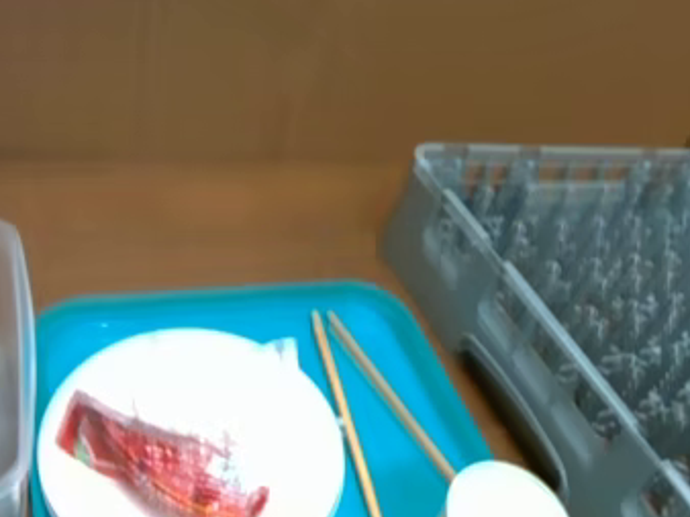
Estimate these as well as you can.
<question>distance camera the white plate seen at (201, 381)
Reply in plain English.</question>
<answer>The range from the camera to the white plate seen at (201, 381) is 0.468 m.</answer>
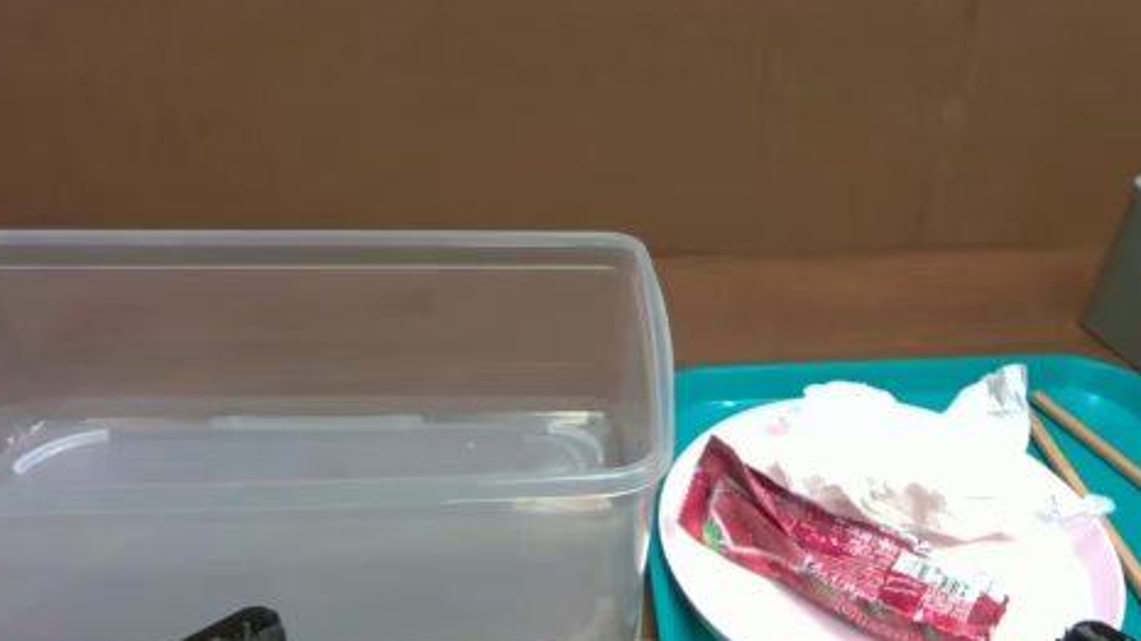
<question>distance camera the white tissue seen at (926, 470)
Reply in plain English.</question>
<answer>The range from the camera to the white tissue seen at (926, 470) is 0.363 m.</answer>
